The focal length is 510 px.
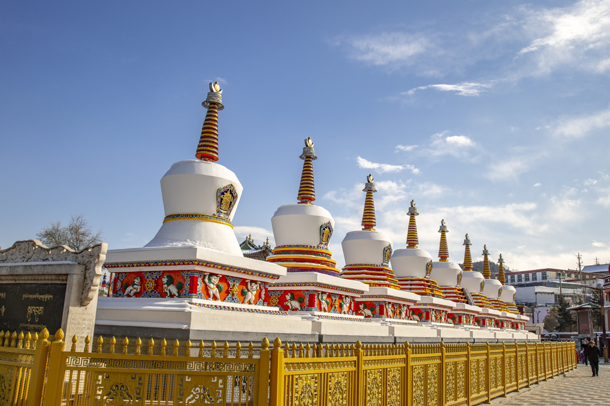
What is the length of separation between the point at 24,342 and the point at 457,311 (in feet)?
78.4

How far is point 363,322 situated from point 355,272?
507 centimetres

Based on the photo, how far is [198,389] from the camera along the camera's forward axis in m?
4.78

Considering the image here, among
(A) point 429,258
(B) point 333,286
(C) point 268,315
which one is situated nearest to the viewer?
(C) point 268,315

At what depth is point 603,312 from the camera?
35.8 meters

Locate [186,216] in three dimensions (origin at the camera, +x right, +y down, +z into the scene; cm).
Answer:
(-273, 32, 1190)

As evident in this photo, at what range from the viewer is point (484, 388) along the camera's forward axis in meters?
10.3

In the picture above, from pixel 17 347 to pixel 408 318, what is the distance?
1805 centimetres

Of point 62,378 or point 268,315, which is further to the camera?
point 268,315

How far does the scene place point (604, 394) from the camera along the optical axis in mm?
13007

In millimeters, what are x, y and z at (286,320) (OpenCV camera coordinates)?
(-389, 2435, 10662)

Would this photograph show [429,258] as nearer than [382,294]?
No

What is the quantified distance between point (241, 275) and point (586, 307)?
1801 inches

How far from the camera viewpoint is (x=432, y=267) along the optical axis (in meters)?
28.3

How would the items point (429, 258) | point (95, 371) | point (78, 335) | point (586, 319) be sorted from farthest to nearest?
point (586, 319) > point (429, 258) > point (78, 335) > point (95, 371)

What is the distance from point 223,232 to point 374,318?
8514mm

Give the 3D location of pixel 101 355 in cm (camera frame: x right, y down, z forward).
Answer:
(-185, 139, 471)

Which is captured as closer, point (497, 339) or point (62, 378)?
point (62, 378)

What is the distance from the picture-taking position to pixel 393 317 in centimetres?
1969

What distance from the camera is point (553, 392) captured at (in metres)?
13.2

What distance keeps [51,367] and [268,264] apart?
23.4ft

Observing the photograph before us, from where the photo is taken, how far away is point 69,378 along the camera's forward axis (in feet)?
15.6

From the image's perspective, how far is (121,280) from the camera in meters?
11.1
